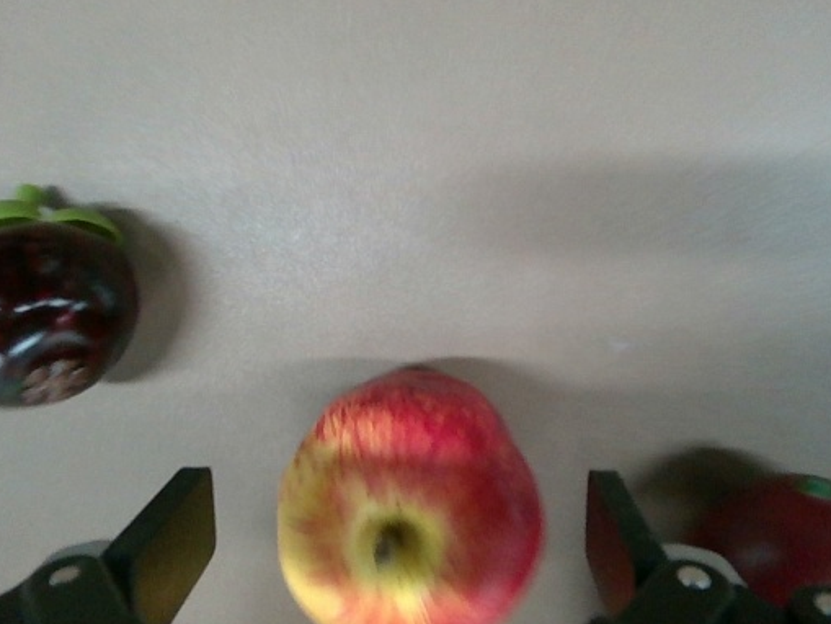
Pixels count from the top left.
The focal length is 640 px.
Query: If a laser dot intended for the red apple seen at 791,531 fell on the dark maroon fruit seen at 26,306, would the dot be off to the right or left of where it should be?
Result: left
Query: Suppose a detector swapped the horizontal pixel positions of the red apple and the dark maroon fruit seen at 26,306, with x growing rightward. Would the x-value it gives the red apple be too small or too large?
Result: too small
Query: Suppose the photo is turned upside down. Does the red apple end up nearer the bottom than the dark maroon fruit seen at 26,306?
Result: no
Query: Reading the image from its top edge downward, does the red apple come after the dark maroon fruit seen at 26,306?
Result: yes
